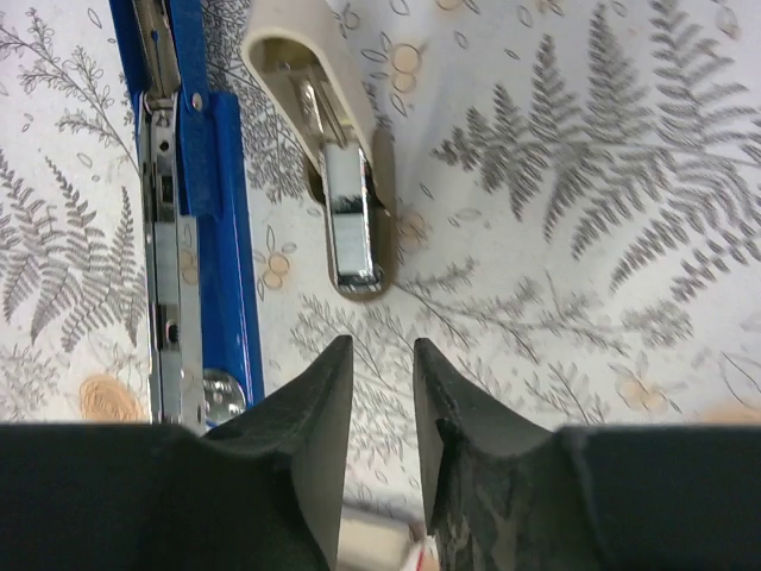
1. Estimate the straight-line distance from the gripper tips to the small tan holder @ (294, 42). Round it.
9 cm
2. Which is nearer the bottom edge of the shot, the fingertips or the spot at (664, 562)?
the spot at (664, 562)
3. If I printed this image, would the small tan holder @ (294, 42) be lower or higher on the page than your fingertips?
higher
